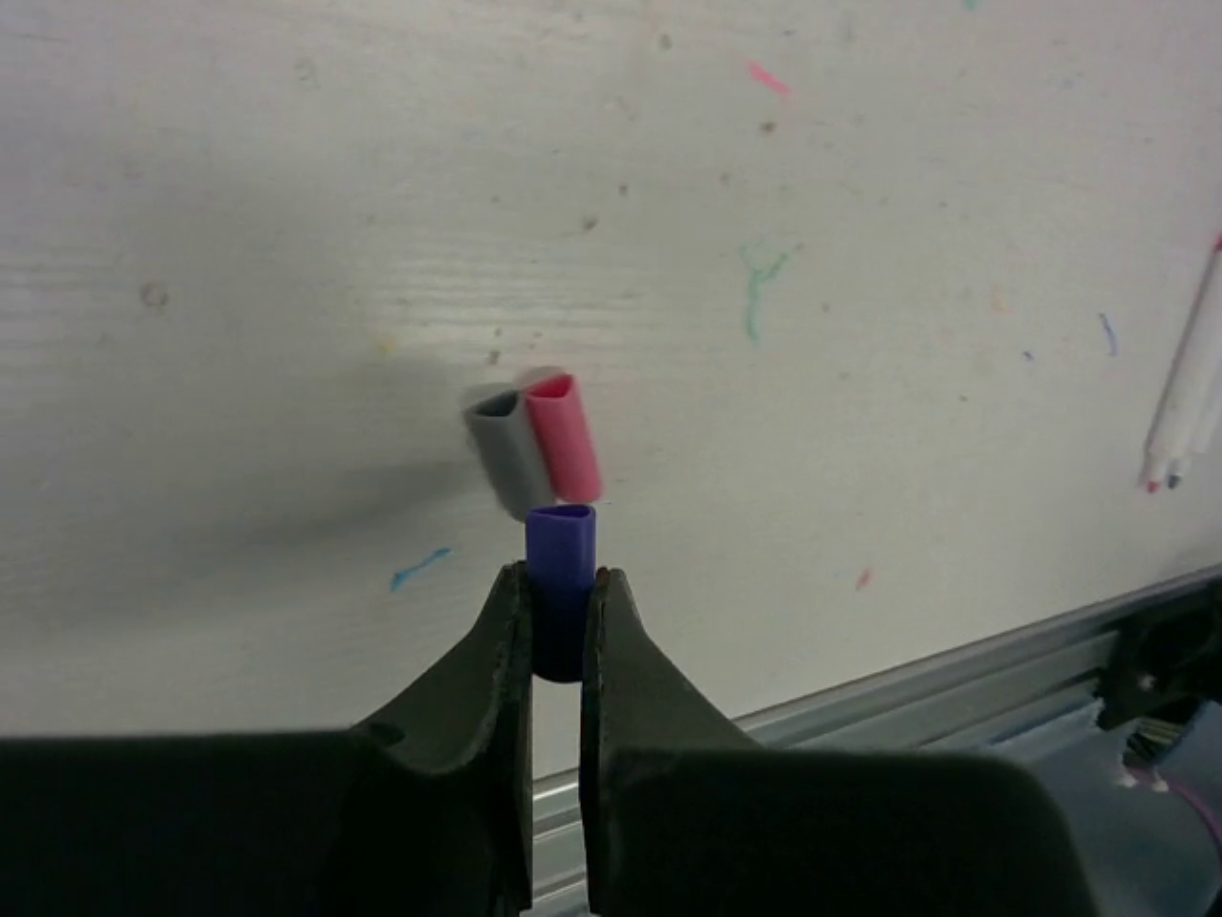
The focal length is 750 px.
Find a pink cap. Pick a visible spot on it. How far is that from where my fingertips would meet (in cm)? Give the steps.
Where the fingertips would meet: pixel (581, 587), depth ≈ 14.8 cm
Pink cap: pixel (554, 400), depth ≈ 16.6 cm
Ahead = object depth − fingertip depth = 16.6 − 14.8 = 1.8 cm
Right of the fingertips ≈ -0.7 cm
Down from the fingertips ≈ -3.9 cm
Total distance = √(ahead² + right² + down²) = √(1.8² + (-0.7)² + (-3.9)²) = 4.4 cm
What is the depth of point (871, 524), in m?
0.252
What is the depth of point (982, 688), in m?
0.333
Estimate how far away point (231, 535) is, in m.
0.154
